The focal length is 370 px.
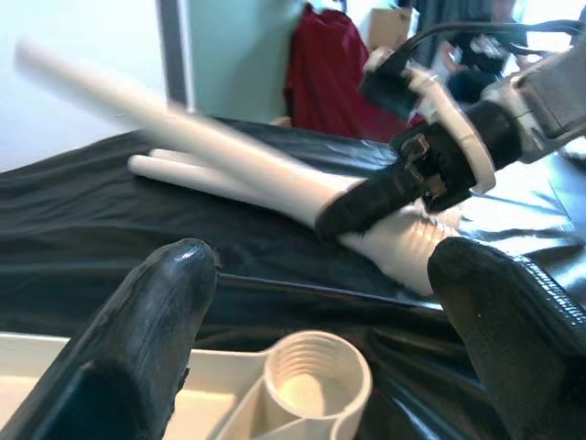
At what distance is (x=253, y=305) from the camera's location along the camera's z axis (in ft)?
0.884

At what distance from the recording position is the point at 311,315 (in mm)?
268

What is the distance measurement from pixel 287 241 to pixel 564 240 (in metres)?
0.296

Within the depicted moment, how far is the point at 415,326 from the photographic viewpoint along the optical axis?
0.263m

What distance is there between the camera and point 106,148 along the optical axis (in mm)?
515

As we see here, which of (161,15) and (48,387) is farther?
(161,15)

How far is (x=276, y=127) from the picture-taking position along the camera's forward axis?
2.411 feet

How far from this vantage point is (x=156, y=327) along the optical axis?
0.066 m

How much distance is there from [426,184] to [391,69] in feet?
0.276

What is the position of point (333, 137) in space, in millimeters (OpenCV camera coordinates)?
(67, -153, 693)

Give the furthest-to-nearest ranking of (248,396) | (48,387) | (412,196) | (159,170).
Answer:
(159,170) > (412,196) > (248,396) > (48,387)

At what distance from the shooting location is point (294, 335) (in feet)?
0.750

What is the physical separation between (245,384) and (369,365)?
0.083 m

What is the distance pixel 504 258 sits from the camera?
0.258ft

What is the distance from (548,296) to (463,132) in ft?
0.642

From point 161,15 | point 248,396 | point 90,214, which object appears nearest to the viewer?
point 248,396

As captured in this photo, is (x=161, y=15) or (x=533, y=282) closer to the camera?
(x=533, y=282)

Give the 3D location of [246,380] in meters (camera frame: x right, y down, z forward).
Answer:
(-0.028, 0.088, 0.203)

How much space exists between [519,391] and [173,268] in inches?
2.84

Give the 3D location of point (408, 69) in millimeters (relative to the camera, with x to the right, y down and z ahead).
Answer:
(78, -105, 259)

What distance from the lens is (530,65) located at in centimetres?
23.9

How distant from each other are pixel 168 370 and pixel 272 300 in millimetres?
205

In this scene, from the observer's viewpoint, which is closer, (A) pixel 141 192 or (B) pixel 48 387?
(B) pixel 48 387
